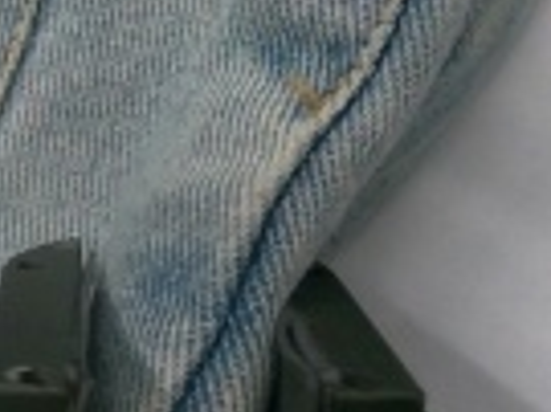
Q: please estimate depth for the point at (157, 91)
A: 9.8 centimetres
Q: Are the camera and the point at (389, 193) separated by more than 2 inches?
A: Yes
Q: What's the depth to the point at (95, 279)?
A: 9.1 centimetres
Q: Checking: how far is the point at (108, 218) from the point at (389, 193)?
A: 3.4 centimetres
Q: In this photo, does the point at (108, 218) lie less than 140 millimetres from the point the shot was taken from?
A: Yes
